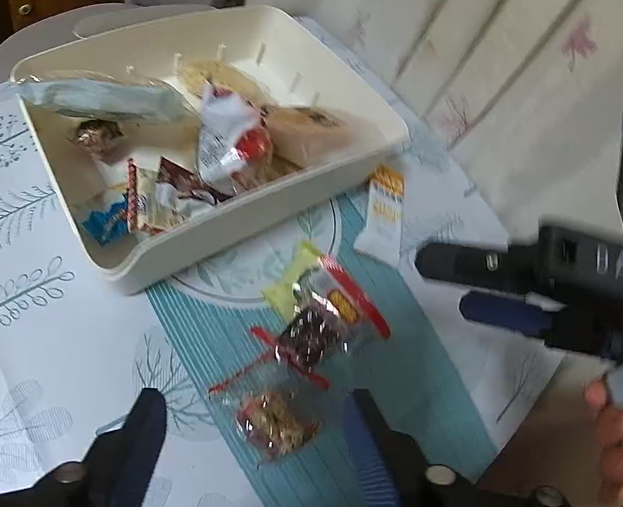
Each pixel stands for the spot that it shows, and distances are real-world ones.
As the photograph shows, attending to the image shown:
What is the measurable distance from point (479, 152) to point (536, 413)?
0.37 metres

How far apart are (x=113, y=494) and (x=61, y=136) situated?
0.38m

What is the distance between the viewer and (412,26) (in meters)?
0.48

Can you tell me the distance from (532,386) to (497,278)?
357mm

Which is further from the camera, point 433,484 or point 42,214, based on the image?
point 42,214

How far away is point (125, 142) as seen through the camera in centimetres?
35.5

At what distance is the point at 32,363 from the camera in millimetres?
237

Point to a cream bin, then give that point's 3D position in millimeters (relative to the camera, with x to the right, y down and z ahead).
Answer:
[234, 223], at (-58, -23, 299)

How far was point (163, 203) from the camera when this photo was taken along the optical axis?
0.30m

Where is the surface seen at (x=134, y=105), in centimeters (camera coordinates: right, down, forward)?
(-12.8, -11.6, 26.1)

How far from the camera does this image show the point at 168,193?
30.1cm

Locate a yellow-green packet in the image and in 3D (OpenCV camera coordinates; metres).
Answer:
[293, 274], at (-0.016, 0.019, 0.343)

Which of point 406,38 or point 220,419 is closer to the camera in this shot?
point 220,419

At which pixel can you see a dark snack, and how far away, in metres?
(316, 338), 0.309 metres

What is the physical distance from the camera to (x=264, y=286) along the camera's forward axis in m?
0.34

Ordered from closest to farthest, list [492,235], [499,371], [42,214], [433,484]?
[433,484] < [42,214] < [499,371] < [492,235]

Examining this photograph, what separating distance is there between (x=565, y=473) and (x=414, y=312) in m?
0.37

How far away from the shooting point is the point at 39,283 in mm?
267

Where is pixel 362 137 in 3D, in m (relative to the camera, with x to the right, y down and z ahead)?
(0.052, -0.113, 0.371)

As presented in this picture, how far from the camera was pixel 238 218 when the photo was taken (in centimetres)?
29.4

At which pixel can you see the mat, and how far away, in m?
(29,350), 0.240 m
